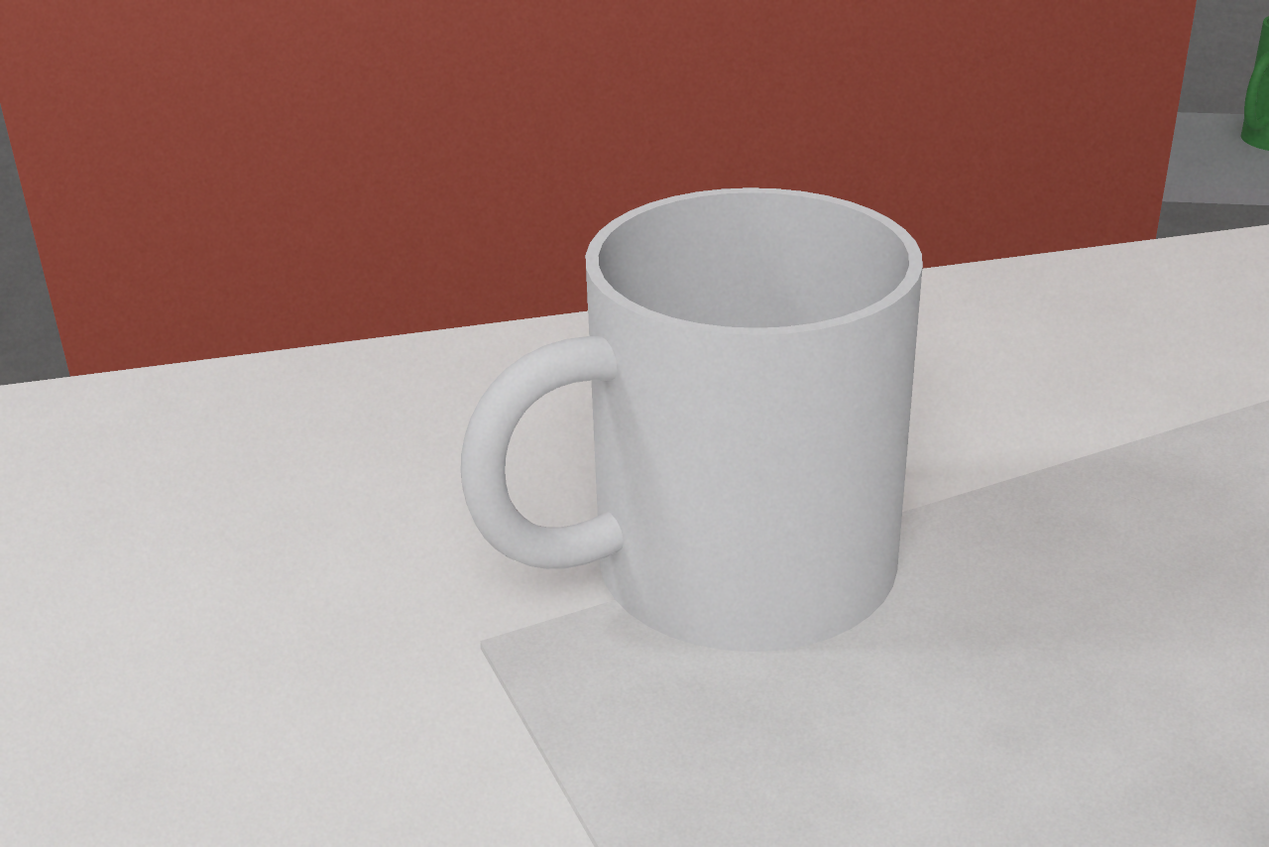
The spot at <1033, 486> lies at roughly 16 inches from the camera.
Of the spot at <144, 445> and the spot at <900, 322>, the one farther from the camera is the spot at <144, 445>.
Relative to the camera, the mug at <729, 420> sits at a depth of 13 inches.
Going straight from the spot at <695, 181> to the spot at <900, 322> covers 17 inches.
When the spot at <1179, 561> and the spot at <625, 317> are compared by camera distance, the farther is the spot at <1179, 561>.
The distance between the lens and the spot at <819, 489> is 13 inches.
